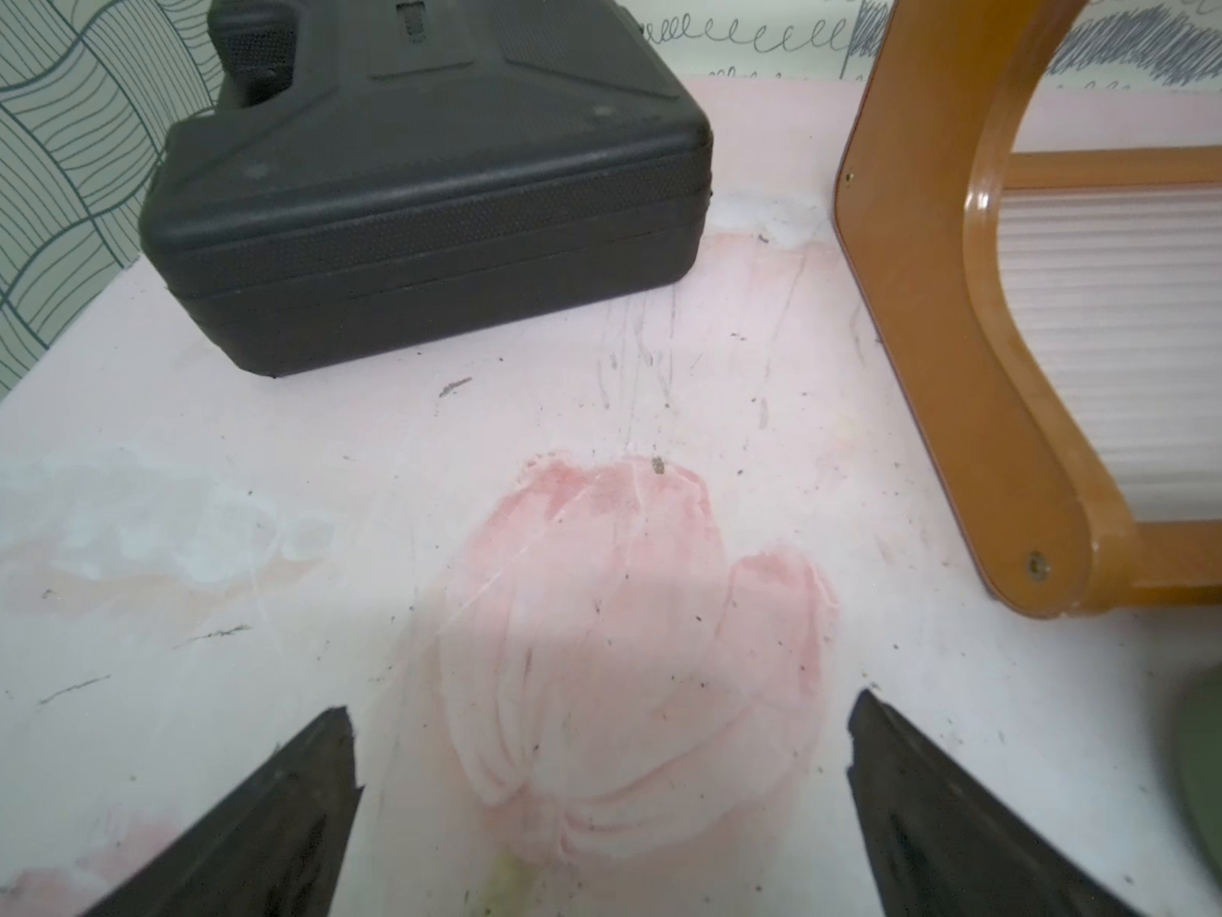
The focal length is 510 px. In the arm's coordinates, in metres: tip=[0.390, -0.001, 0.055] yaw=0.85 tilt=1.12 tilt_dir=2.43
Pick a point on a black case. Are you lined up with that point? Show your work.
Black case: at (441, 170)
Spot straight below the gripper: (610, 770)
Error right in the picture ≈ -0.052 m
Error up in the picture ≈ 0.145 m
Picture right, in the arm's axes = (cos(yaw), sin(yaw)) = (cos(0.85), sin(0.85)) = (0.660, 0.751)
Picture up, in the arm's axes = (-sin(yaw), cos(yaw)) = (-0.751, 0.660)
Move = error right × picture right + error up × picture up = -0.052 × (0.660, 0.751) + 0.145 × (-0.751, 0.660) = (-0.143, 0.057) m
Target = tip + move = (0.390, -0.001) + (-0.143, 0.057) = (0.247, 0.056) m
Length of the move = √((-0.143)² + 0.057²) = 0.154 m
Lined up (within 0.02 m)? 0.154 ≥ 0.02, so no
